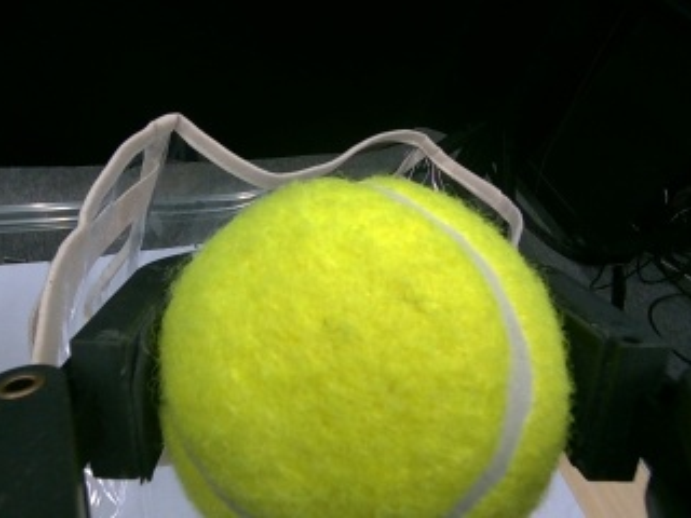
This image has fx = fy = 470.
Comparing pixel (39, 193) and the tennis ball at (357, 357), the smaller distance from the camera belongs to the tennis ball at (357, 357).
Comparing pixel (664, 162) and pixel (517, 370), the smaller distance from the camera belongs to pixel (517, 370).
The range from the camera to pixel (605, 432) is 3.0 in.
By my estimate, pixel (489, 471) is 2.5 in from the camera.
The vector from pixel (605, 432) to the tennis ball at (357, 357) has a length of 1.7 in.
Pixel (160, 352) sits 2.9 in from the camera.
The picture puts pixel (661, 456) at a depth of 2.8 in.
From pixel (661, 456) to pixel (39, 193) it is 58.7 in.
